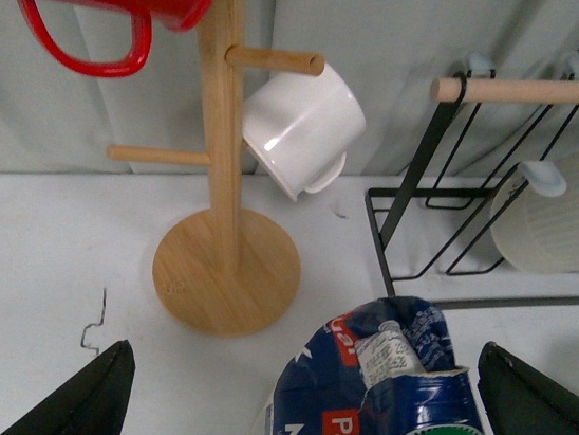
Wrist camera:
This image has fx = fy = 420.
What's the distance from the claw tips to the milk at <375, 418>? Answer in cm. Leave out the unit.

4.3

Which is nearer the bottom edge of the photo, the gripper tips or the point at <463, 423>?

the point at <463, 423>

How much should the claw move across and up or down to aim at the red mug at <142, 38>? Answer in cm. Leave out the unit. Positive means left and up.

5.4, 6.1

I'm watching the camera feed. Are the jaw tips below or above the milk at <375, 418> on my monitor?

above

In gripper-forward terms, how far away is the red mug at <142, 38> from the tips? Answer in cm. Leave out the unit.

10.2

